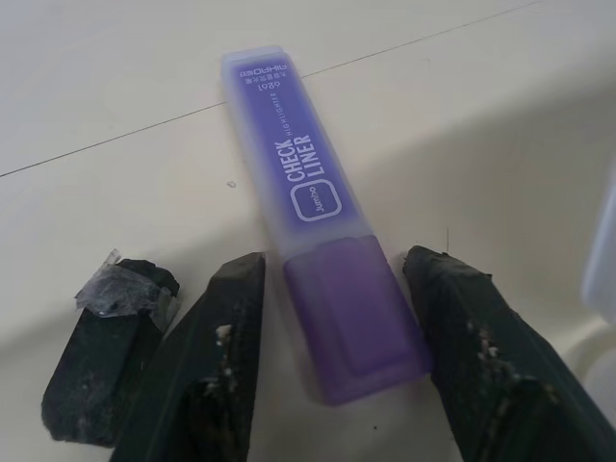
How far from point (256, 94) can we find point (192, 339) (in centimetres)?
8.2

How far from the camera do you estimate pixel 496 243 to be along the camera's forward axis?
0.114 metres

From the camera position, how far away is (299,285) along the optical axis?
0.303 feet

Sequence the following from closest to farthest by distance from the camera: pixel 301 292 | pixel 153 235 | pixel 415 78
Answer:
1. pixel 301 292
2. pixel 153 235
3. pixel 415 78

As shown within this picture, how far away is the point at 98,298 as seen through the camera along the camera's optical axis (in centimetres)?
8.7

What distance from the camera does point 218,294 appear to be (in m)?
0.086

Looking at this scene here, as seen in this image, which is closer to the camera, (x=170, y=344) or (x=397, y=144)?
(x=170, y=344)

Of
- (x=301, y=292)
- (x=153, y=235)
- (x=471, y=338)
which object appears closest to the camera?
(x=471, y=338)

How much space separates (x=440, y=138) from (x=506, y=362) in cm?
9.6

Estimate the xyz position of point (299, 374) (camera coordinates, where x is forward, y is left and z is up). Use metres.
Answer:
(0.098, 0.002, -0.036)

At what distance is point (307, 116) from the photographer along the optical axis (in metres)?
0.118

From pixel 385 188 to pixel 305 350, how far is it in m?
0.059

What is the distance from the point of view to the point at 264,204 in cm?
10.8

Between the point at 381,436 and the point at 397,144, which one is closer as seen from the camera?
the point at 381,436

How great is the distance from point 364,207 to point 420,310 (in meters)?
0.039

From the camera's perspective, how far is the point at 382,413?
0.094 meters

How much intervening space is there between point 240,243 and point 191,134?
49 millimetres

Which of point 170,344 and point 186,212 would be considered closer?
point 170,344

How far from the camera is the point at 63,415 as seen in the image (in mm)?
77

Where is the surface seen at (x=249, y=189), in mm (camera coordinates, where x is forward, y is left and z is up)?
(127, 19, 15)

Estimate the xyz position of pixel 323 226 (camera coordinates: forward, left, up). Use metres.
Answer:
(0.098, -0.004, 0.002)

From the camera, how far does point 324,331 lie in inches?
3.38

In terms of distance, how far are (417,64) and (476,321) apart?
0.125m
